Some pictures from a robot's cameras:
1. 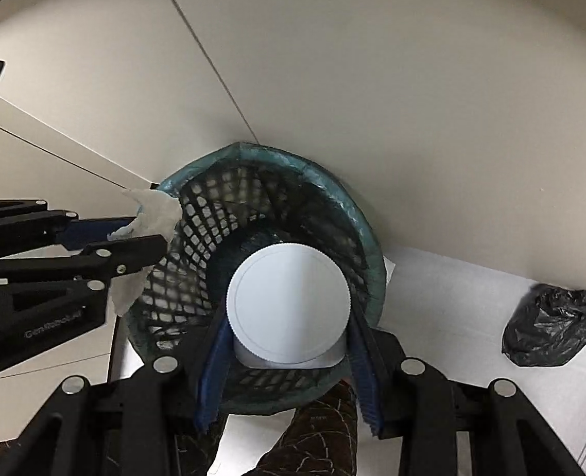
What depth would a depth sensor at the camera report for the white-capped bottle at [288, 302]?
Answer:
The white-capped bottle at [288, 302] appears at a camera distance of 9.4 cm.
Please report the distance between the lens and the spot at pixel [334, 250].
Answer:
The photo places the spot at pixel [334, 250] at a depth of 41.4 cm.
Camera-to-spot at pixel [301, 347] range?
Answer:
The camera depth at the spot at pixel [301, 347] is 9.0 cm.
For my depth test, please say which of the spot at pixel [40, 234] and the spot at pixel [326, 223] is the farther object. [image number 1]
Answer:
Between the spot at pixel [40, 234] and the spot at pixel [326, 223], the more distant from the lens is the spot at pixel [326, 223].
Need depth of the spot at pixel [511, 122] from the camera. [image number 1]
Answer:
The spot at pixel [511, 122] lies at roughly 14.0 cm from the camera.
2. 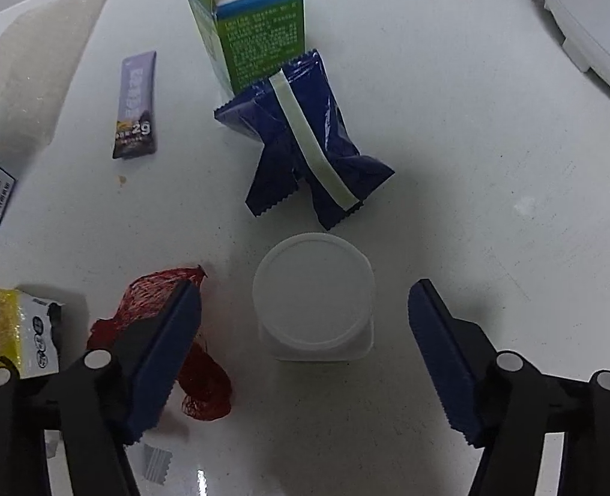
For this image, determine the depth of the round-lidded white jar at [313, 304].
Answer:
Measured from the camera, the round-lidded white jar at [313, 304] is 10.7 cm away.
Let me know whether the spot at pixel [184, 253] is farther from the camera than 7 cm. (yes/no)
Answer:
Yes
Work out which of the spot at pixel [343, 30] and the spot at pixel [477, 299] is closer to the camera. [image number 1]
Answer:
Out of the spot at pixel [343, 30] and the spot at pixel [477, 299], closest to the camera is the spot at pixel [343, 30].
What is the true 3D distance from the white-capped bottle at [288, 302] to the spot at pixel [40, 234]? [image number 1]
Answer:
The white-capped bottle at [288, 302] and the spot at pixel [40, 234] sit about 14.6 cm from each other.
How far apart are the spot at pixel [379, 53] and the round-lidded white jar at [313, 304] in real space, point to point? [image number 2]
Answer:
The segment joining the spot at pixel [379, 53] and the round-lidded white jar at [313, 304] has a length of 19.7 cm.
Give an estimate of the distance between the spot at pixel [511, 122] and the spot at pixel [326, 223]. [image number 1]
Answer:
As the crow flies, the spot at pixel [511, 122] to the spot at pixel [326, 223] is 26.0 cm.
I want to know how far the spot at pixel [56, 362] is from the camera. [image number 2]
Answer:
Measured from the camera, the spot at pixel [56, 362] is 15.0 cm away.
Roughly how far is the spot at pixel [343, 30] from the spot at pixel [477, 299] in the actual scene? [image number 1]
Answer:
The 3D distance between the spot at pixel [343, 30] and the spot at pixel [477, 299] comes to 82.6 cm.
